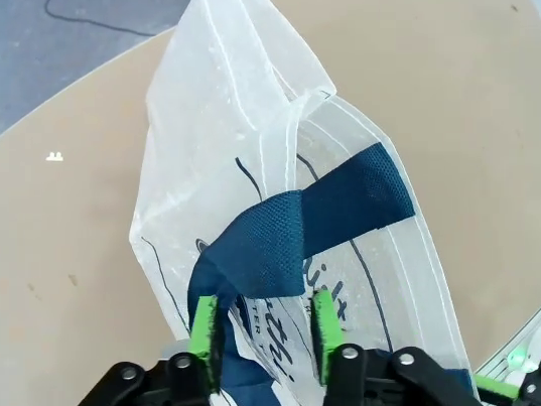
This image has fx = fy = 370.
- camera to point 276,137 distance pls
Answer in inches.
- Around 4.8 in.
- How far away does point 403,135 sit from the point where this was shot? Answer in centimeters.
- Close to 40.7 cm.
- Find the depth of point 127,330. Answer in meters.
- Somewhere near 0.362 m.
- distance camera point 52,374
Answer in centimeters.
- Close to 34.7 cm.
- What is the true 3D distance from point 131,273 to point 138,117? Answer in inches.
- About 6.5 in, straight-line.
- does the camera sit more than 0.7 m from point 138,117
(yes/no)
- No
